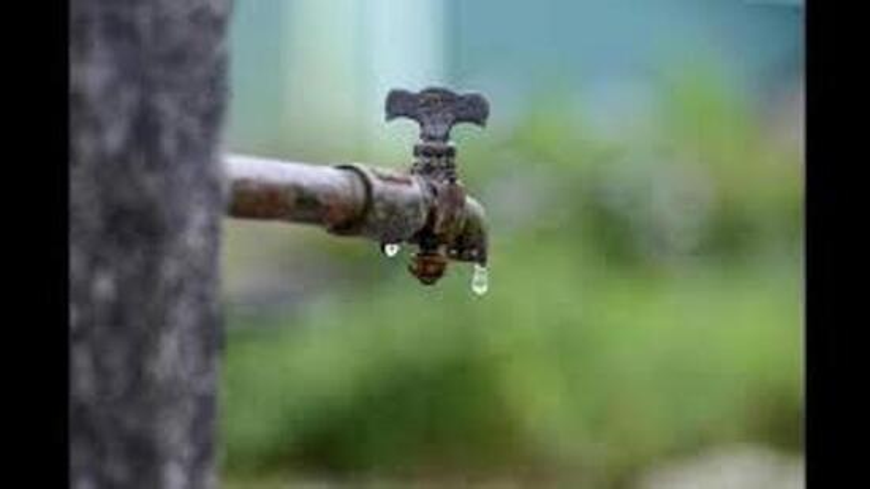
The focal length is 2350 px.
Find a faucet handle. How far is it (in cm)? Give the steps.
Location: (437, 111)
Edge pixels: (386, 108), (487, 113)
Span in pixels = √((487 - 386)² + (113 - 108)²) = 101 px
Actual span ≈ 5.4 cm
Distance = focal length × actual span / span in pixels = 2350 × 5.4 / 101 = 125.6 cm
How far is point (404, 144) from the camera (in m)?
1.25
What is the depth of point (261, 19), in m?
1.23
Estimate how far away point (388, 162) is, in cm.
124.2
